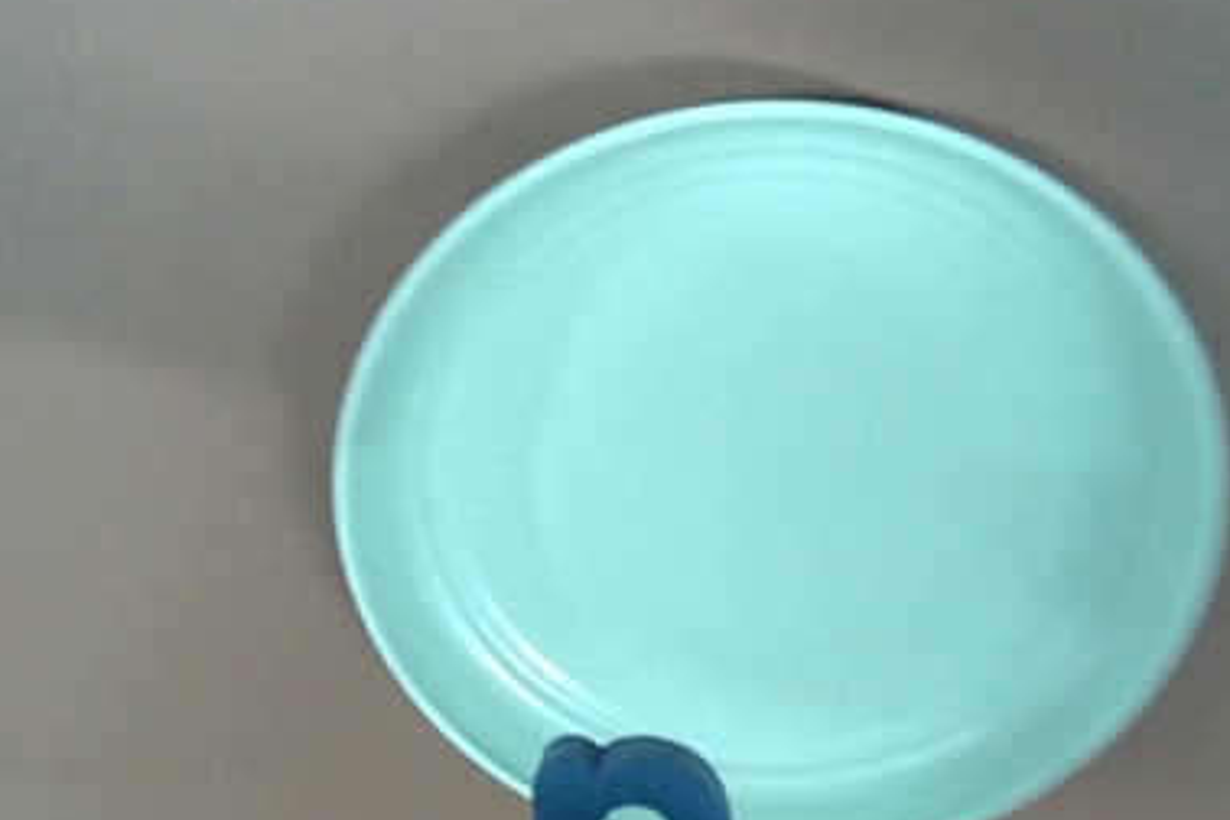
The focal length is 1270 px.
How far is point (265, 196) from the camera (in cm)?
28.0
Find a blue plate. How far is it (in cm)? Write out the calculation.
Location: (782, 440)
Edge pixels: (359, 358), (1212, 584)
Span in pixels = √((1212 - 359)² + (584 - 358)²) = 882 px
Physical span ≈ 19.6 cm
Distance = focal length · physical span / span in pixels = 1270 · 19.6 / 882 = 28.2 cm
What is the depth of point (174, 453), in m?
0.313
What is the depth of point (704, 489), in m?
0.307
